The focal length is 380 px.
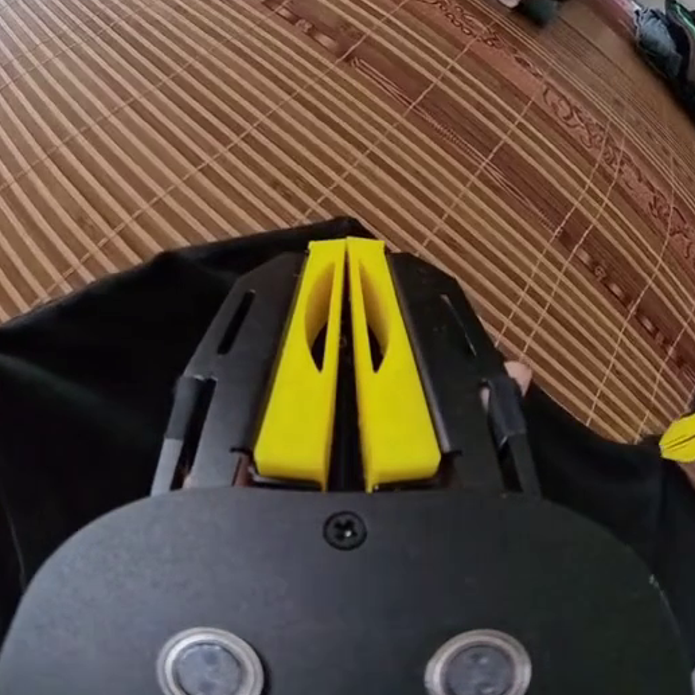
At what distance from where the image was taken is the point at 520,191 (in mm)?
263

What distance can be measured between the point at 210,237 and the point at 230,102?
98 mm

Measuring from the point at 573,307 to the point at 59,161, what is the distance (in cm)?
38.0

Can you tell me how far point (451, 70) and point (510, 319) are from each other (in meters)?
0.21

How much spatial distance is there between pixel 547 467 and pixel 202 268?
24.4cm

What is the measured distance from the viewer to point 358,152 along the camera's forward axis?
0.23 meters

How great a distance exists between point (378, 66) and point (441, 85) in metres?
0.06

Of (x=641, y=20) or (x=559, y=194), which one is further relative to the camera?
(x=641, y=20)

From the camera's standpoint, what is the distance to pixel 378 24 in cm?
23.3

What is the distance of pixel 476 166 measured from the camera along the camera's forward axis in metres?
0.25

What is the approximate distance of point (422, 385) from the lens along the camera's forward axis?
8.2 cm

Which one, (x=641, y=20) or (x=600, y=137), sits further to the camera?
(x=641, y=20)

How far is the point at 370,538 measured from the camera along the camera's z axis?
0.06 m

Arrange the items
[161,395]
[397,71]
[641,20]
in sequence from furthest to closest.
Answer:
[641,20], [397,71], [161,395]

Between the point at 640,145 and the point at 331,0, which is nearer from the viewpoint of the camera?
the point at 331,0

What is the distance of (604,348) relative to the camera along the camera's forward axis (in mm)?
278

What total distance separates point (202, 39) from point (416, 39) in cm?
17.9

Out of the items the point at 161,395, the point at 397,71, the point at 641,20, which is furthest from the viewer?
the point at 641,20

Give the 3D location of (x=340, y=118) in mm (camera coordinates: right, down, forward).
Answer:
(-5, -156, 228)

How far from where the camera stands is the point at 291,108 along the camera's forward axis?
0.715 feet

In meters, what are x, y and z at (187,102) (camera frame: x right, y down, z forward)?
(-0.108, -0.154, 0.197)

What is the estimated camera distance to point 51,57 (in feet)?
0.54

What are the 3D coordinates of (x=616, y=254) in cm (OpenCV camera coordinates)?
(24.3, -6.8, 28.2)
